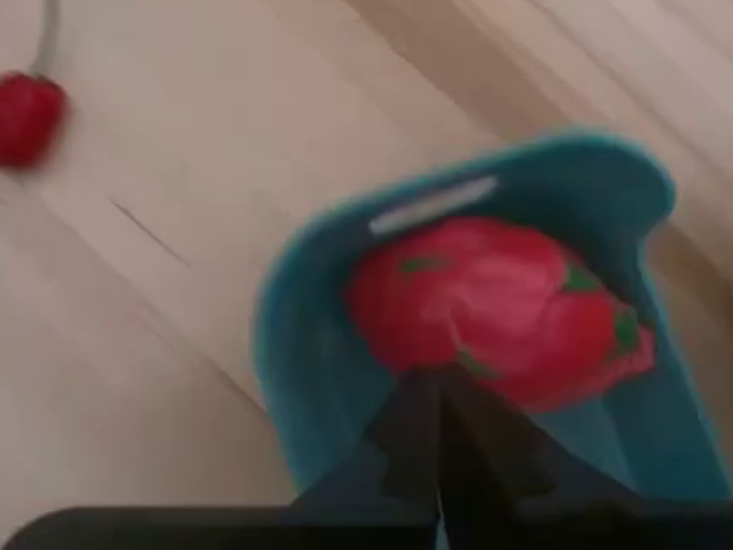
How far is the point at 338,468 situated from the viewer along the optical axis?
0.065 metres

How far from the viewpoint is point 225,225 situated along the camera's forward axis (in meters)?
0.172

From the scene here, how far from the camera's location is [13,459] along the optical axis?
6.14 inches

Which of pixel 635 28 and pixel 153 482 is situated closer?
pixel 153 482

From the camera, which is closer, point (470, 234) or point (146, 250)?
point (470, 234)

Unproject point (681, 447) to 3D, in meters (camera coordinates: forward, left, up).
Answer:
(0.152, -0.087, -0.047)

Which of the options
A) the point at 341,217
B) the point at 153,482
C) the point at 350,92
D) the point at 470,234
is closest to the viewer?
the point at 341,217

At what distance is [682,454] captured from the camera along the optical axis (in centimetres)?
15.2

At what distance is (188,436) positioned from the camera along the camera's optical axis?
163 millimetres

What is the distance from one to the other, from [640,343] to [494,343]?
0.153 ft

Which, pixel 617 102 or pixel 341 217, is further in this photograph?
pixel 617 102

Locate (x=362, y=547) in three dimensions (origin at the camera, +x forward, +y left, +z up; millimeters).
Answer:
(34, 0, -17)

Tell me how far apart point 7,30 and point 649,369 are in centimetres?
21.0

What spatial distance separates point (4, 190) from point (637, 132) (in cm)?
20.2

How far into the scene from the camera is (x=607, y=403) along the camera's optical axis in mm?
174

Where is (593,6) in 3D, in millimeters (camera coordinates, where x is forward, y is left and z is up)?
(199, -81, 96)

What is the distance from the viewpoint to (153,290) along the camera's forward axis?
167 millimetres

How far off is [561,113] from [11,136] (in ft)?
0.552

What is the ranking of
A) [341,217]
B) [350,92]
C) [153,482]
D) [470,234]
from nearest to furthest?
[341,217] → [470,234] → [153,482] → [350,92]

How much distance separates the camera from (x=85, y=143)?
170 mm

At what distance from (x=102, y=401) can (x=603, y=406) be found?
150 millimetres

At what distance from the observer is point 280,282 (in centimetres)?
11.2

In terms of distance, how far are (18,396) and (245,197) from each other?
0.275 ft
